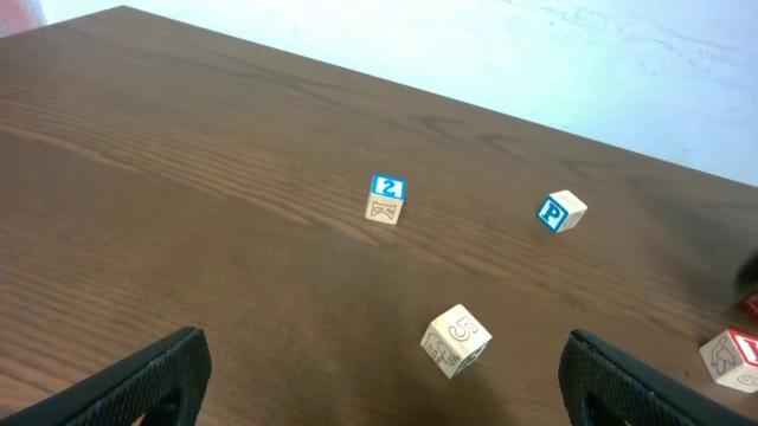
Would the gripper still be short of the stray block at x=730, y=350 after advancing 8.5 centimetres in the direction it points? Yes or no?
yes
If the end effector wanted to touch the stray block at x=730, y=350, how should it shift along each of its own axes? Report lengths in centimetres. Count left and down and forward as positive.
(-25.8, 14.3, 13.9)
